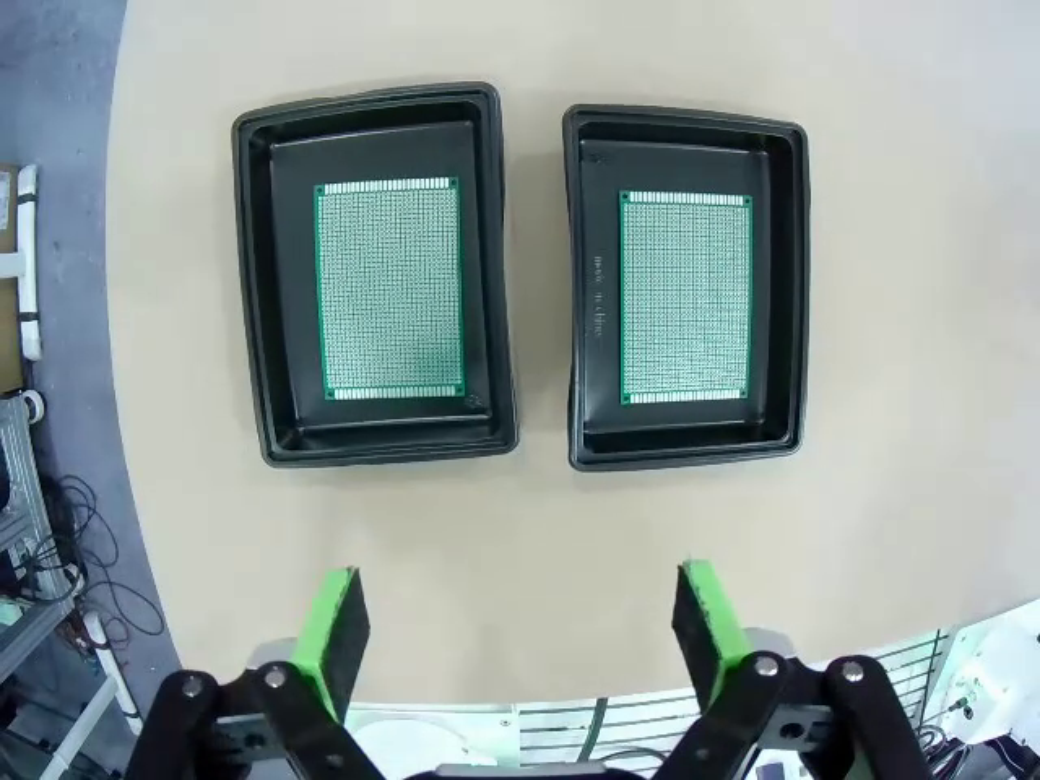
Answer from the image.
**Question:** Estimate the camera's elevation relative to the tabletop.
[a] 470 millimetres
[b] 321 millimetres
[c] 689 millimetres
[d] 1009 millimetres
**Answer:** [b]

